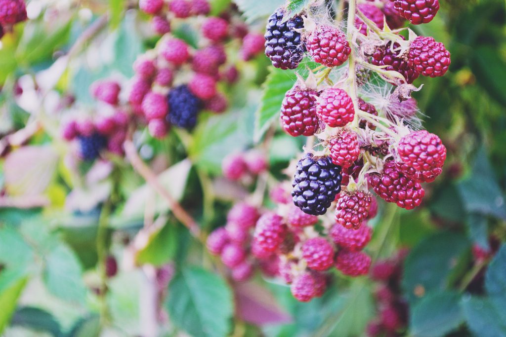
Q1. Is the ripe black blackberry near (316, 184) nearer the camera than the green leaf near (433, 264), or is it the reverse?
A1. ripe black blackberry

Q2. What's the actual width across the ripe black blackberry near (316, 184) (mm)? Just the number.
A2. 18

